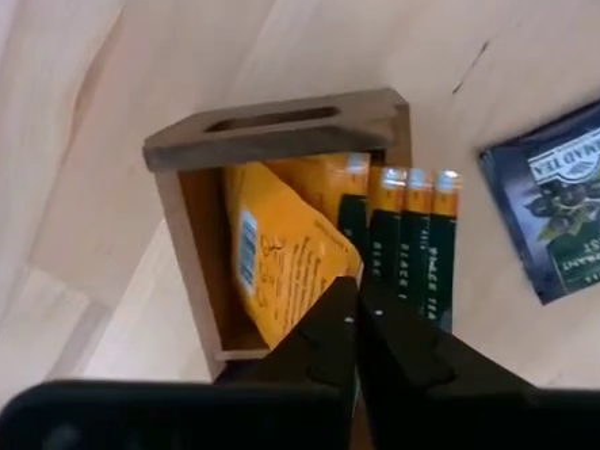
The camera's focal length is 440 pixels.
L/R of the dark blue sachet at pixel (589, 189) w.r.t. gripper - right
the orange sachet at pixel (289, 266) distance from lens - 4.8 inches
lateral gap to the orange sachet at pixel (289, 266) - 0.6 inches left
